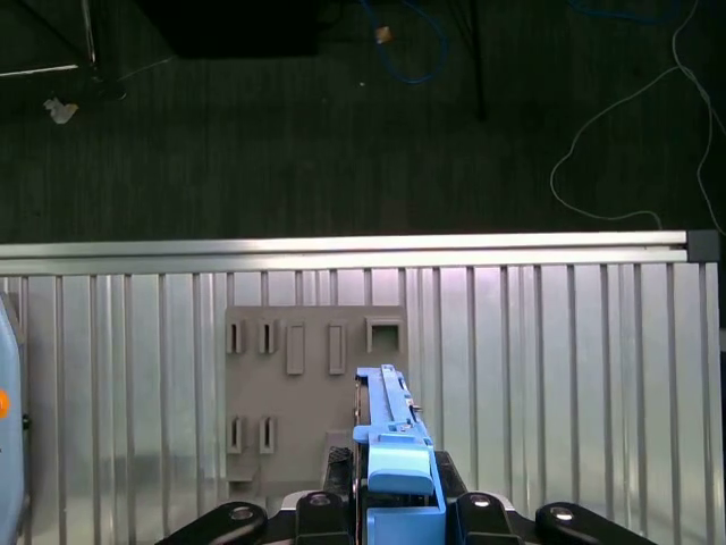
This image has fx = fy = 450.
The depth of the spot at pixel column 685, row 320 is 0.531 m.
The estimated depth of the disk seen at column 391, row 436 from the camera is 0.129 m.
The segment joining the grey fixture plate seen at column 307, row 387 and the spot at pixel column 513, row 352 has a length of 0.242 m.
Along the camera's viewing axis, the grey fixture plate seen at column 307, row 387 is 0.507 m out.
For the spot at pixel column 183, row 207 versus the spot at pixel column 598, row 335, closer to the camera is the spot at pixel column 598, row 335.
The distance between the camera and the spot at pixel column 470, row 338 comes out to 0.524 m.
